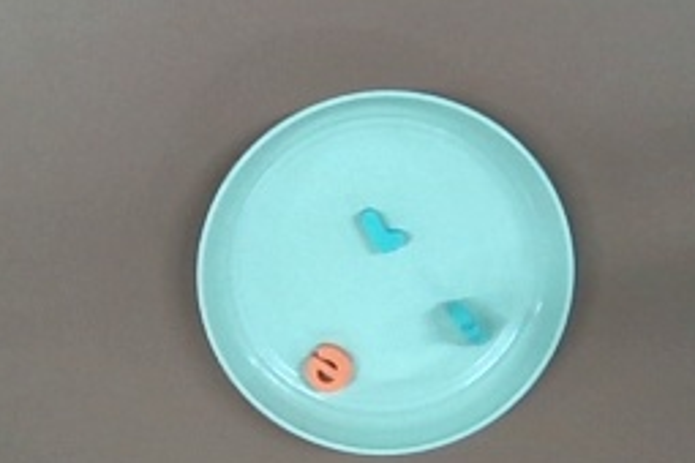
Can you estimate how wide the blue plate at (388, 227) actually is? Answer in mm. Close to 199 mm.
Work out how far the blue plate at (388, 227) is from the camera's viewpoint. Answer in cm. About 57.0 cm.
